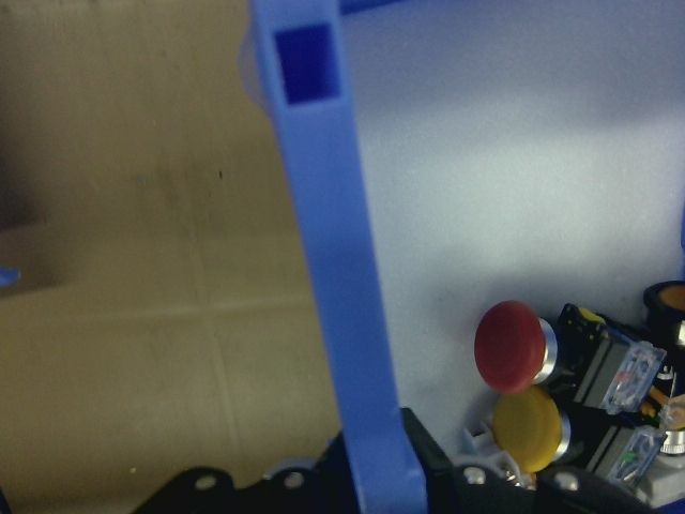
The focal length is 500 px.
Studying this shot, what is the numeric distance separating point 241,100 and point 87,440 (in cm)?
34.4

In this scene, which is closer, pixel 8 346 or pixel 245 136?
pixel 245 136

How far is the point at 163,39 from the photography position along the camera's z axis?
340mm

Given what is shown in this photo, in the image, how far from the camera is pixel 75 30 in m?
0.34

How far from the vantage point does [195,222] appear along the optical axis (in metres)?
0.39

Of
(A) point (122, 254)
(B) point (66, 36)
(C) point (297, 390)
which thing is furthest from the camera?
(C) point (297, 390)

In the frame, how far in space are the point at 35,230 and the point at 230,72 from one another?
19.7 centimetres

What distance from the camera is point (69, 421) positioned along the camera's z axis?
1.477 ft

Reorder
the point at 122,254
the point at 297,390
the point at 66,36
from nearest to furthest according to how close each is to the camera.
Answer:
1. the point at 66,36
2. the point at 122,254
3. the point at 297,390

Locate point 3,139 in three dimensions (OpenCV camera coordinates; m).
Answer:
(-0.250, -0.085, 0.358)

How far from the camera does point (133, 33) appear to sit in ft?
1.11

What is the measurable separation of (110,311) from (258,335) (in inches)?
4.86

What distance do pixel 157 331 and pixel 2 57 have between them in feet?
0.76

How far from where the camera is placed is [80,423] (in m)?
0.45

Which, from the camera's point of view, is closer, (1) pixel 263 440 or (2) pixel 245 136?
(2) pixel 245 136

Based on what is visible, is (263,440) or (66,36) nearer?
(66,36)

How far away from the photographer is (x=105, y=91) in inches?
13.79

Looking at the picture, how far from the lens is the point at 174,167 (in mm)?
372

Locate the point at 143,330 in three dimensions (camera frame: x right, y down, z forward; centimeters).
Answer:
(-17.2, 6.3, 42.0)

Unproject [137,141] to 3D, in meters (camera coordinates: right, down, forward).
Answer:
(-0.154, -0.084, 0.364)

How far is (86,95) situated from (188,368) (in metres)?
0.23

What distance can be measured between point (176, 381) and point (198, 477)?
14.11 inches

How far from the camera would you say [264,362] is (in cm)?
43.7
